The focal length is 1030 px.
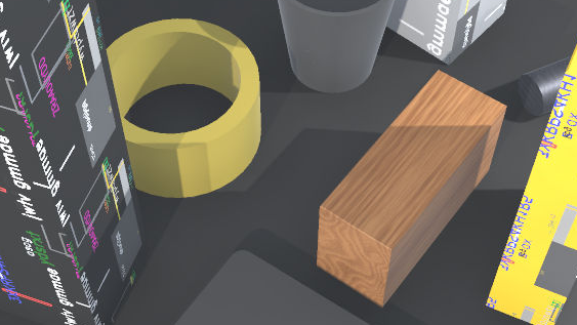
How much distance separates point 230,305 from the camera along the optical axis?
54.3cm

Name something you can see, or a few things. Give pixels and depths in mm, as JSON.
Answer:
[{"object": "block", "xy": [408, 187], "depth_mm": 528}]

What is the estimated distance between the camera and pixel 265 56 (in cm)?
66.1

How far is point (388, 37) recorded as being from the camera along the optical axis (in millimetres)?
670

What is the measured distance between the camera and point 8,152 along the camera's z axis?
0.409 meters

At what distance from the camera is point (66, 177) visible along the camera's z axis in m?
0.435

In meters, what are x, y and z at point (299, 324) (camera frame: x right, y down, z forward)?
(0.006, 0.085, 0.537)

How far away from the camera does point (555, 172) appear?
17.61 inches

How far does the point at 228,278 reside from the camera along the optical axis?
55.3cm

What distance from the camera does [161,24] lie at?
61.2cm
